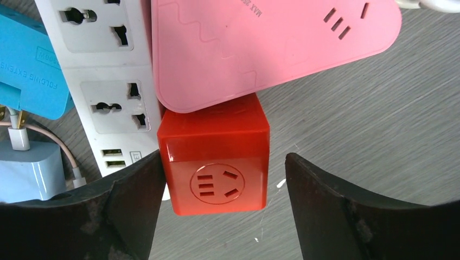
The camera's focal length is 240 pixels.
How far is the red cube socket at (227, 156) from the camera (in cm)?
12.7
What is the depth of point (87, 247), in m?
0.068
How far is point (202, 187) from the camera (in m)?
0.131
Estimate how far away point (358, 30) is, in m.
0.121
